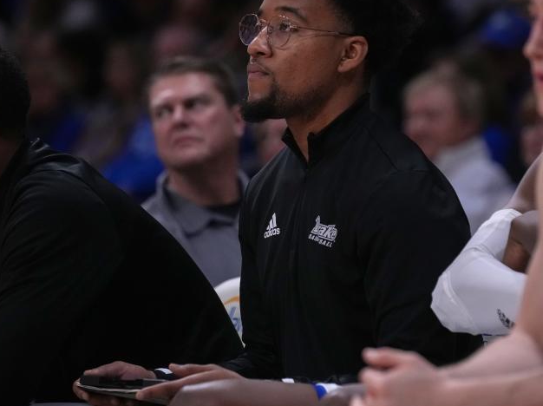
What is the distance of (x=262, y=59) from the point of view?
21.9ft

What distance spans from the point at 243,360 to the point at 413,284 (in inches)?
34.8

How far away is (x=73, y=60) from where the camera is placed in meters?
15.5

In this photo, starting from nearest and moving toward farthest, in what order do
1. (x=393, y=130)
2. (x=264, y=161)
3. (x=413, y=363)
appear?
(x=413, y=363) < (x=393, y=130) < (x=264, y=161)

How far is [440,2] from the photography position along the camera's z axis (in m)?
14.1

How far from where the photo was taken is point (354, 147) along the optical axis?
6.36m

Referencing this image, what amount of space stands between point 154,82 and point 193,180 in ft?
2.21

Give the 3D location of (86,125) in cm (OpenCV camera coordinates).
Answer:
(-103, -43, 1459)

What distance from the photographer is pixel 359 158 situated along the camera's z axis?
6288mm

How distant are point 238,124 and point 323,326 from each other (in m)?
3.66

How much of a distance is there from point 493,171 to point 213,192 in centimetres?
181

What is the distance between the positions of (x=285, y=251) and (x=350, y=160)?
0.91 ft

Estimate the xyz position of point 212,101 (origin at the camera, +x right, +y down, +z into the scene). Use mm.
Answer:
(-215, -371, 9604)

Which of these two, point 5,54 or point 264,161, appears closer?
point 5,54

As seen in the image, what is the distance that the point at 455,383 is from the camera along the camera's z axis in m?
3.97

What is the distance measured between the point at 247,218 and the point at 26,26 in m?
10.0

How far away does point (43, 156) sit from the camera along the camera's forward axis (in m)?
7.01

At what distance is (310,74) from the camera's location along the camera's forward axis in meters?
6.57

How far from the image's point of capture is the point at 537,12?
14.2 ft

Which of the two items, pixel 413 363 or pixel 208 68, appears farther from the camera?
pixel 208 68

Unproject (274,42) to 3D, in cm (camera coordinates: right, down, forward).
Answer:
(1, -41, 664)

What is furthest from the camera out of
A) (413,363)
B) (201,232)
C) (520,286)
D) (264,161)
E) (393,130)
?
(264,161)

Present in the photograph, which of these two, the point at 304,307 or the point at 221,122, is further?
the point at 221,122
